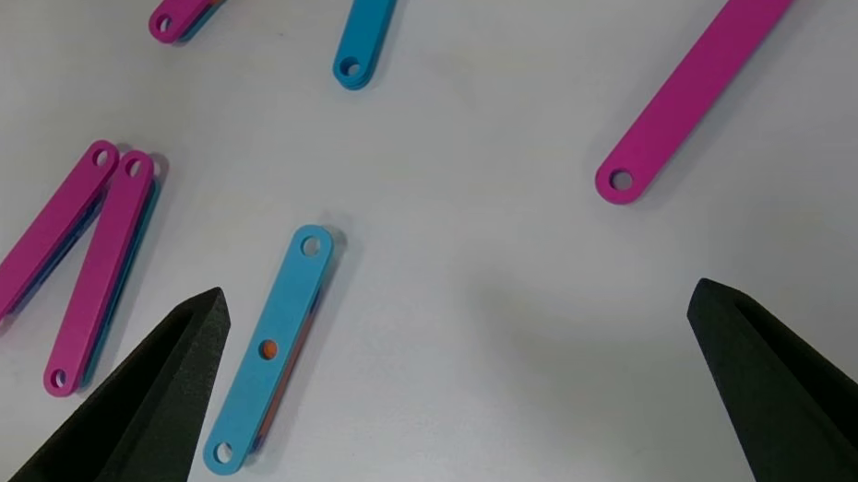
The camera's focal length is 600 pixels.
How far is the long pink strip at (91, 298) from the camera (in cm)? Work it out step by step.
Real size ≈ 12.8 cm
Edges: (57, 396), (142, 153)
Apparent size = √((142 - 57)² + (396 - 153)²) = 257 px
Distance = focal length · real size / apparent size = 600 · 12.8 / 257 = 29.9 cm
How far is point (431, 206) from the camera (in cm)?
26.9
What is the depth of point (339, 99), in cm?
28.7
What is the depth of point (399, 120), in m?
0.278
